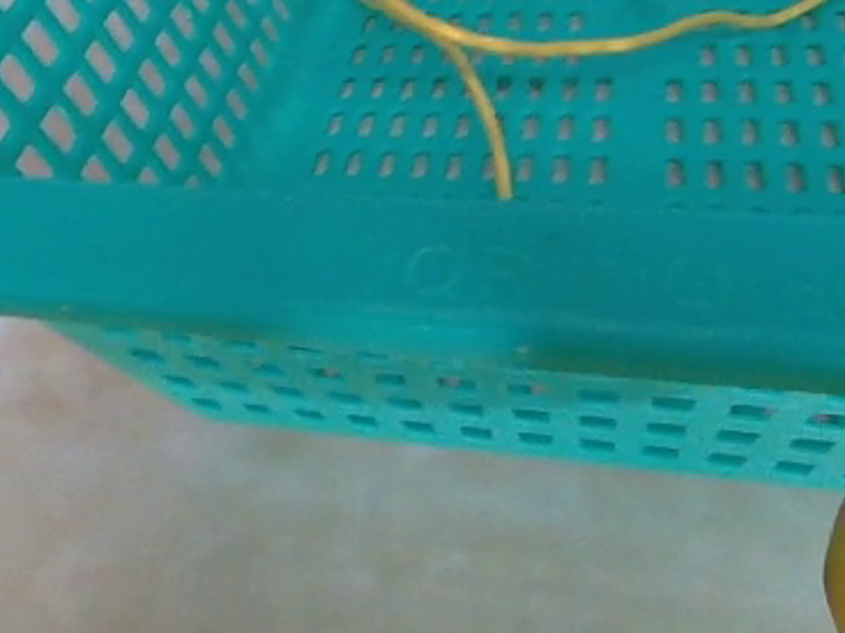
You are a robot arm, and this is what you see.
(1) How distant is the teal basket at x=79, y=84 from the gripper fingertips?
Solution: About 12.8 centimeters.
